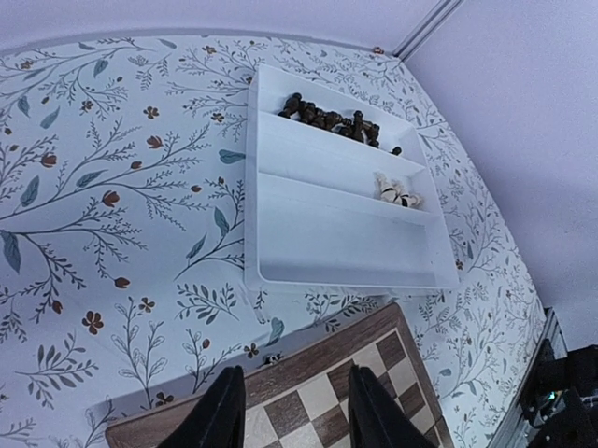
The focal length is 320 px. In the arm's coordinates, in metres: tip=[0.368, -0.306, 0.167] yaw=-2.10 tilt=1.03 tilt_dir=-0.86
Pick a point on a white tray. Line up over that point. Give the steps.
White tray: pixel (320, 231)
Where the gripper would land: (198, 375)
Gap right in the picture ≈ 0.112 m
Gap up in the picture ≈ 0.150 m
Picture right, in the arm's axes = (cos(yaw), sin(yaw)) = (cos(-2.10), sin(-2.10)) = (-0.505, -0.863)
Picture up, in the arm's axes = (-sin(yaw), cos(yaw)) = (0.863, -0.505)
Move = gap right × picture right + gap up × picture up = 0.112 × (-0.505, -0.863) + 0.150 × (0.863, -0.505) = (0.073, -0.172) m
Target = tip + move = (0.368, -0.306) + (0.073, -0.172) = (0.441, -0.478) m
Length of the move = √(0.073² + (-0.172)²) = 0.187 m
Lined up before moving (within 0.02 m)? 0.187 ≥ 0.02, so no
